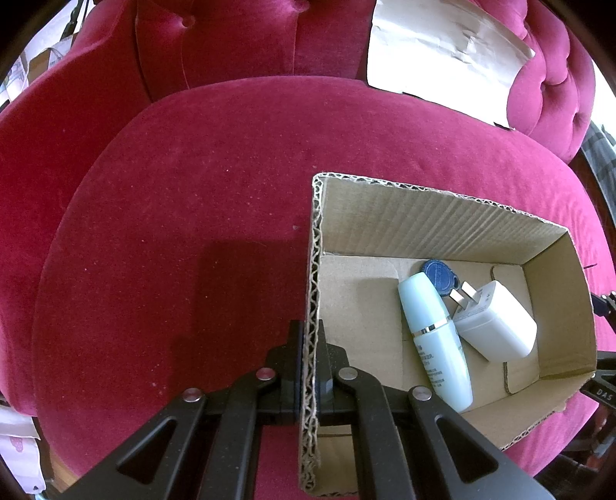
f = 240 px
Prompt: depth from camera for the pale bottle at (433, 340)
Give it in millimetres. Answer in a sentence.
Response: The camera sees the pale bottle at (433, 340) at a depth of 110 millimetres.

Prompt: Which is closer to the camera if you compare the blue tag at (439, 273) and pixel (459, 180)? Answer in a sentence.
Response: Comparing the blue tag at (439, 273) with pixel (459, 180), the nearer to the camera is the blue tag at (439, 273).

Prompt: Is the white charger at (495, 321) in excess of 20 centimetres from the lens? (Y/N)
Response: N.

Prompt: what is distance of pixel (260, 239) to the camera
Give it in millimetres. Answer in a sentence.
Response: The z-distance from the camera to pixel (260, 239) is 157 millimetres.

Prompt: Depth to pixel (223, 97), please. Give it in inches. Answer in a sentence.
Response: The depth of pixel (223, 97) is 9.8 inches.

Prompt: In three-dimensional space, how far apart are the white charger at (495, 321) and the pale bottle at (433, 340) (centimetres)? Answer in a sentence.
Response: The white charger at (495, 321) and the pale bottle at (433, 340) are 3.9 centimetres apart.

